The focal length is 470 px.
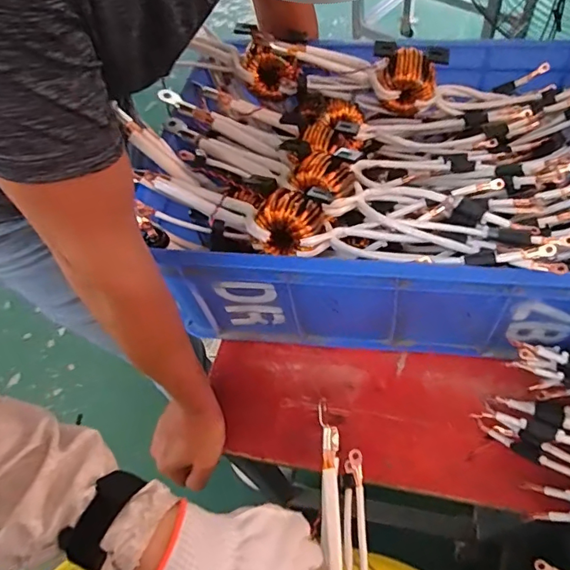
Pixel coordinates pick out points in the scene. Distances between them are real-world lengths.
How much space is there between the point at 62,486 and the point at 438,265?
0.37 metres

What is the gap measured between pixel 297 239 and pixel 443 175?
9.40 inches

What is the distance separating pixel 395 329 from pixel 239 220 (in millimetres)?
240

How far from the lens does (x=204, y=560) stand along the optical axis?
13.02 inches

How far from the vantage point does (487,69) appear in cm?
66.8

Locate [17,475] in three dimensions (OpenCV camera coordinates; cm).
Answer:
(-18.0, 12.9, 34.6)

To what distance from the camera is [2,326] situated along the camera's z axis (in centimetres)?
172.1

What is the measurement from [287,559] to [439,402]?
0.30 m

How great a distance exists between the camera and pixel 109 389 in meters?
1.59

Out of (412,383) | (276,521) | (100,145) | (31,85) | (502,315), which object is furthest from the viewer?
(412,383)

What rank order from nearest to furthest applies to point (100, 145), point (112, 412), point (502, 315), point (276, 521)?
point (100, 145)
point (276, 521)
point (502, 315)
point (112, 412)

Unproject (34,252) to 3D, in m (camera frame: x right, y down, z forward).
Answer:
(-0.340, -0.046, 0.690)

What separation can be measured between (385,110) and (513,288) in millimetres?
371

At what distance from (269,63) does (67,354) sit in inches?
50.60

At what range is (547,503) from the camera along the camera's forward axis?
0.48 m

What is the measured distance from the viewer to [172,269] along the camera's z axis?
1.763ft

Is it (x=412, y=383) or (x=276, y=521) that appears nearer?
(x=276, y=521)

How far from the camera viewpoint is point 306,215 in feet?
1.69

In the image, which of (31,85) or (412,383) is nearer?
(31,85)

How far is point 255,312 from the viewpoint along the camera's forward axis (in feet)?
2.05

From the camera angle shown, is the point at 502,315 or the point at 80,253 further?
the point at 502,315

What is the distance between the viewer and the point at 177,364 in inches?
20.96

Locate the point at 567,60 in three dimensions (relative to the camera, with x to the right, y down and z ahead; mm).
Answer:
(421, -335, 649)
